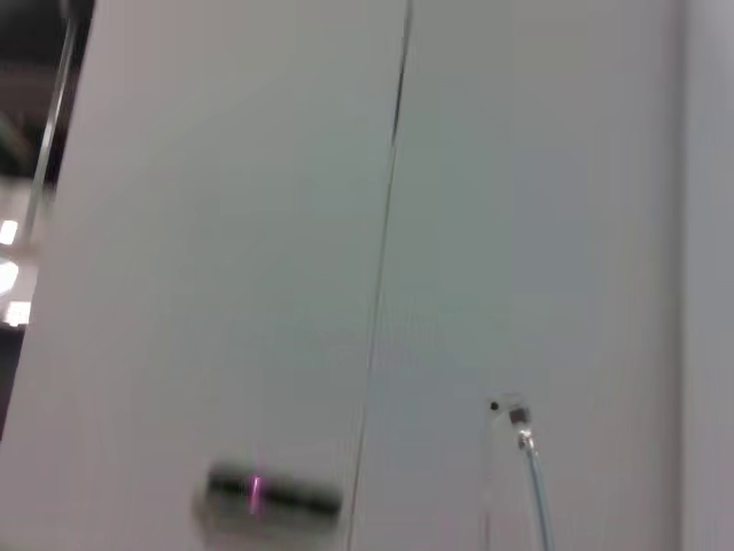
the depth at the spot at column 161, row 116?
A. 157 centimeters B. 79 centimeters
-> B
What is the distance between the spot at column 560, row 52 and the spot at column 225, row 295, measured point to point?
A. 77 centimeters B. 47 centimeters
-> B
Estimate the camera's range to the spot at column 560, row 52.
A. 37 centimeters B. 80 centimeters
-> B
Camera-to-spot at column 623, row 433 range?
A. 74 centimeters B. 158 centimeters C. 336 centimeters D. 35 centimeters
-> A
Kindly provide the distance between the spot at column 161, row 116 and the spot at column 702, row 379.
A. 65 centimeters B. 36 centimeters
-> A
